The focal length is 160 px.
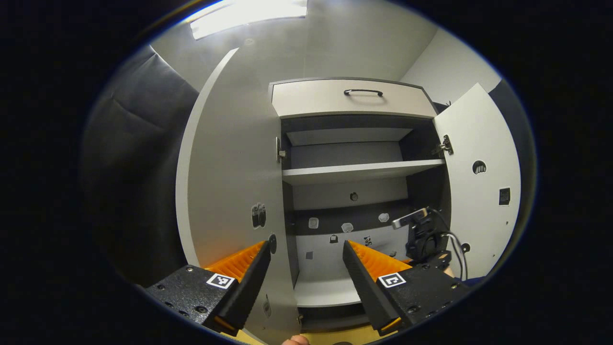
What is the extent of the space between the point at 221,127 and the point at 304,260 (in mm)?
606

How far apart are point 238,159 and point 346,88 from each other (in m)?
0.353

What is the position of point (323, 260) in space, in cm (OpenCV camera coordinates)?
(7.1, 38.9, 52.7)

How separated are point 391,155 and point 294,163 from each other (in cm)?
40.8

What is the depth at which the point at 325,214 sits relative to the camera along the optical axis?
0.566 meters

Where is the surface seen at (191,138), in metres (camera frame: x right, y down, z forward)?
(-0.091, -0.033, 0.094)

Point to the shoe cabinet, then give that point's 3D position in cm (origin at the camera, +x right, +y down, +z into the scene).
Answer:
[359, 171], at (12.7, -1.0, 35.2)

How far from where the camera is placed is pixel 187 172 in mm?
88

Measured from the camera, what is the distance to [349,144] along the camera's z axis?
1.918 feet

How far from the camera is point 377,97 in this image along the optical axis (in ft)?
1.083

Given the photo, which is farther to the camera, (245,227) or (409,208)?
(409,208)

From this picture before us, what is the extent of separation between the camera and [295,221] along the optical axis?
0.566 metres

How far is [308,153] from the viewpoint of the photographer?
23.31 inches

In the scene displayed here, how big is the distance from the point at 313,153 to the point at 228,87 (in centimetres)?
47.2

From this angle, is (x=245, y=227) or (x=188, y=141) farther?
(x=245, y=227)

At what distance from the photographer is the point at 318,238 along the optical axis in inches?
21.61

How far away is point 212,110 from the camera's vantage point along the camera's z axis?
114 millimetres

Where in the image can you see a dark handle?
(363,91)

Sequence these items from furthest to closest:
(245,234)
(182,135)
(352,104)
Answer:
(182,135) → (352,104) → (245,234)
